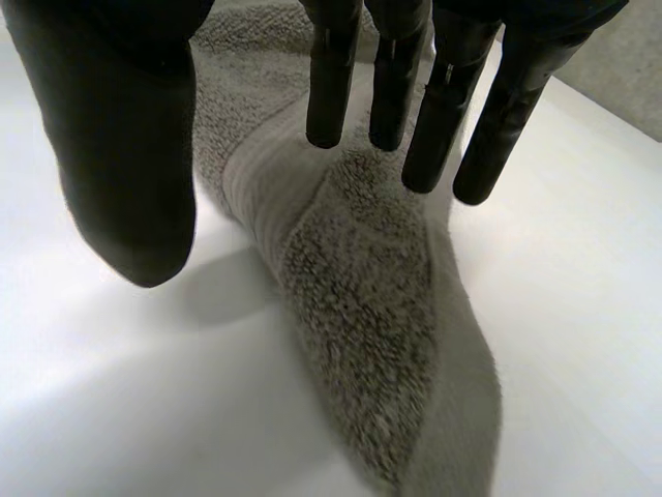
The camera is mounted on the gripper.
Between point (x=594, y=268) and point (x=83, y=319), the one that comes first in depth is point (x=83, y=319).
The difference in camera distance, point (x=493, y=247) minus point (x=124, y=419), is 10 centimeters.
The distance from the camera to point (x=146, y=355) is 18 centimeters.
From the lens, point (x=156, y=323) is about 19 centimeters away.
